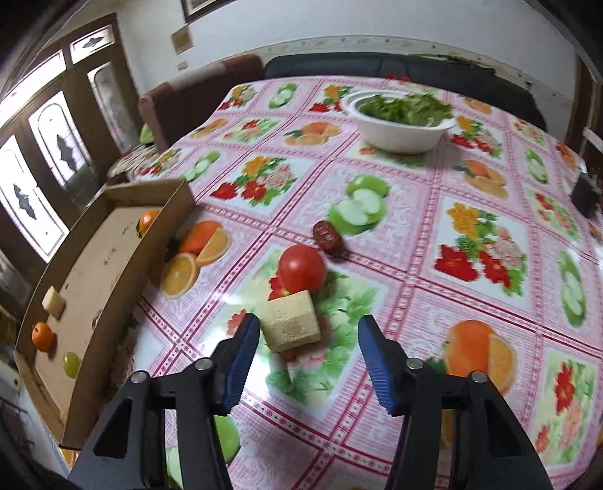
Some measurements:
more distant of the spot at pixel <260, 343> / the spot at pixel <349, 209> ... spot at pixel <349, 209>
range to the spot at pixel <440, 277> (inches) ... 5.9
the spot at pixel <342, 375> camera depth (inches) ... 4.8
measured distance the spot at pixel <195, 288> to the spot at pixel <260, 343> (inches) ... 3.0
depth at the spot at pixel <195, 288> (inches) ... 6.8
the spot at pixel <377, 265> distance to camera (inches) ... 6.4
the spot at pixel <189, 284> z distance from camera (inches) ... 6.9
